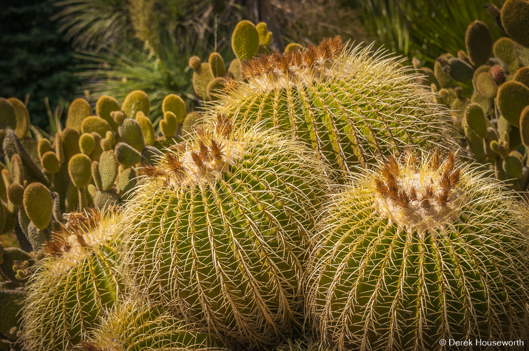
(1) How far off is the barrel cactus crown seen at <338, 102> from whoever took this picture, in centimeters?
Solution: It's roughly 102.4 centimeters from the lens.
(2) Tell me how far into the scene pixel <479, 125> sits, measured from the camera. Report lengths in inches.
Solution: Somewhere near 46.3 inches.
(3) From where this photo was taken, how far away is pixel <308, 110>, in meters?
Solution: Pixel <308, 110> sits about 1.039 meters away.
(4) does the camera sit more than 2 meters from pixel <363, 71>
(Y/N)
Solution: N
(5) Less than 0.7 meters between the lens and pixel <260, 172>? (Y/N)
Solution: N
